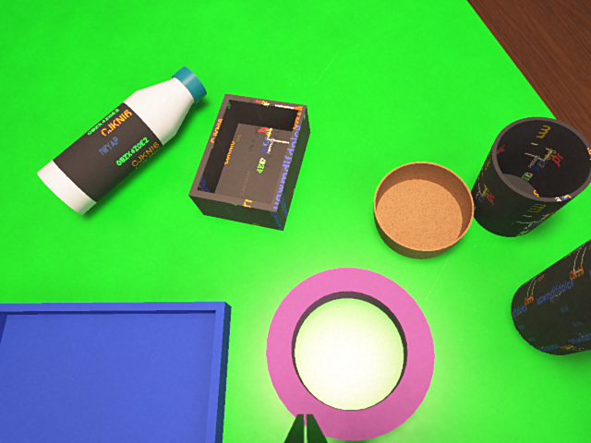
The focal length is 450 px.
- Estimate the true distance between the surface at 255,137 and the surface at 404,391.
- 23.1 centimetres.
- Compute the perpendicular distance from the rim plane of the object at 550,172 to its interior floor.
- 6.9 centimetres.
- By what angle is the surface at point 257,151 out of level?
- 0 degrees.
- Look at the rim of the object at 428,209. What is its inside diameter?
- 6.8 centimetres.
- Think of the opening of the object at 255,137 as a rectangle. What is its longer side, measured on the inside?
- 8.2 centimetres.
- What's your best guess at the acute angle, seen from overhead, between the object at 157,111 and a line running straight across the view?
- 45 degrees.
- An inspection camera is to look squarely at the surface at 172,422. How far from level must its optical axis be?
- 90 degrees.
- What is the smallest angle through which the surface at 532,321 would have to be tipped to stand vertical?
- 0 degrees.
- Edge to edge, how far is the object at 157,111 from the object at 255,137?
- 2.8 centimetres.
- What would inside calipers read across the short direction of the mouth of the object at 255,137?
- 5.8 centimetres.
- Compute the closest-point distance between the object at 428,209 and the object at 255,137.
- 6.5 centimetres.
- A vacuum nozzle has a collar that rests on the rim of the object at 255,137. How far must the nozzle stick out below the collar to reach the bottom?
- 3.3 centimetres.
